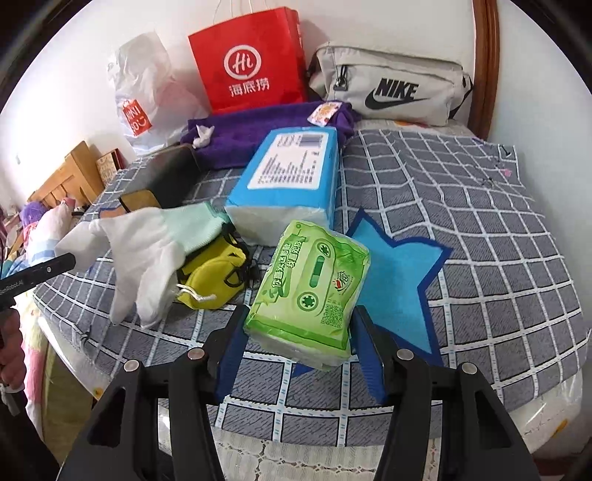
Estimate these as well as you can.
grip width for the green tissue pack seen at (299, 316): 4.8 centimeters.
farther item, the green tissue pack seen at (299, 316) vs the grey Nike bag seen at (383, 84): The grey Nike bag.
